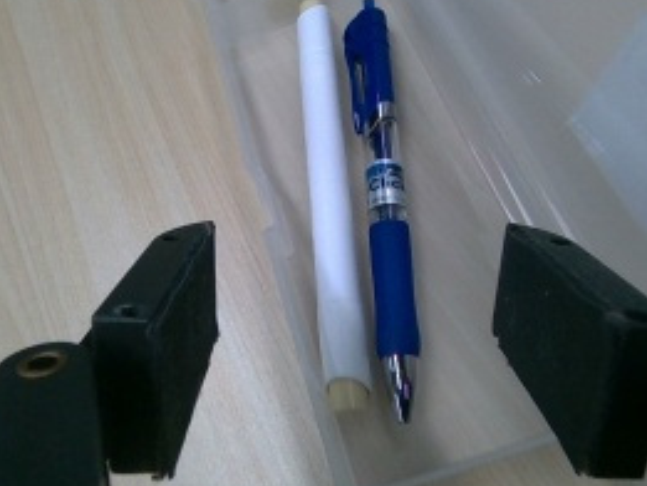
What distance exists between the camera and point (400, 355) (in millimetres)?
142

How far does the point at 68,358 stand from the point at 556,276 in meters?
0.07

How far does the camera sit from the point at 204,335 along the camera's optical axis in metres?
0.09

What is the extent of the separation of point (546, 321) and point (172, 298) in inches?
2.22

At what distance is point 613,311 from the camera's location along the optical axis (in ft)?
0.23

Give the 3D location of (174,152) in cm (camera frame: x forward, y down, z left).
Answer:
(19.4, -3.3, 5.5)

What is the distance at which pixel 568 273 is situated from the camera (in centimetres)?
8.0

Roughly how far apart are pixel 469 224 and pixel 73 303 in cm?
13.0

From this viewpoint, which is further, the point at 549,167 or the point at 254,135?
the point at 254,135

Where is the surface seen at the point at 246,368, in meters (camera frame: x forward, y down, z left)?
(0.159, 0.036, 0.023)

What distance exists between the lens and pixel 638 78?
0.11 m

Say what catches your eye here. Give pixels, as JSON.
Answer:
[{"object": "clear barrel", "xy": [380, 187]}]

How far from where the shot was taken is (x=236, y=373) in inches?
6.23

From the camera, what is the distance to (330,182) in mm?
163

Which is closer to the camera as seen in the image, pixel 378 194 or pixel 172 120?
pixel 378 194

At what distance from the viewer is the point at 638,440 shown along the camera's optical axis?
0.239ft

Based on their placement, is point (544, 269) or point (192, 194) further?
point (192, 194)

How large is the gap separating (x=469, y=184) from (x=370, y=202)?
1.32 inches
